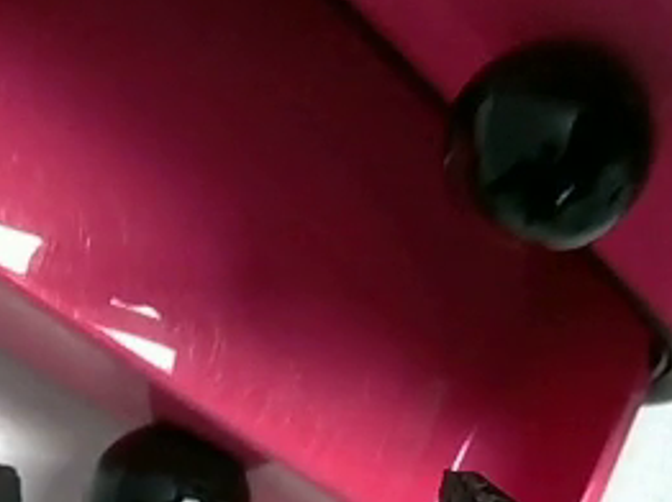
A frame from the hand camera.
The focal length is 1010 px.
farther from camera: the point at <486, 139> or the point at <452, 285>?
The point at <452, 285>
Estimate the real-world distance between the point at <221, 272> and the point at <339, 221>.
~3.1 cm
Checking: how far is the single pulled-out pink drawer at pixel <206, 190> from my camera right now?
~21.7 cm
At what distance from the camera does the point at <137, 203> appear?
~20.9 cm
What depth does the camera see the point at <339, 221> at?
~23.2 cm
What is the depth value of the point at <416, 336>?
~24.0 cm
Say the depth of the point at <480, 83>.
~15.1 cm
